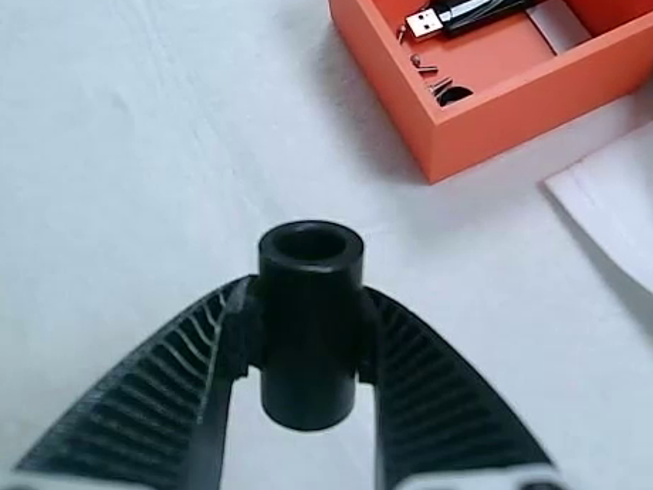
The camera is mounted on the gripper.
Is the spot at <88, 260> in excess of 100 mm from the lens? yep
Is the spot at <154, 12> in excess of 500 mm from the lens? nope
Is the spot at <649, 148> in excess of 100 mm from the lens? yep
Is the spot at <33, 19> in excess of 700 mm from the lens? nope
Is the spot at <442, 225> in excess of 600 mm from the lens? nope
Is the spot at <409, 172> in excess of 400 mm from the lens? nope
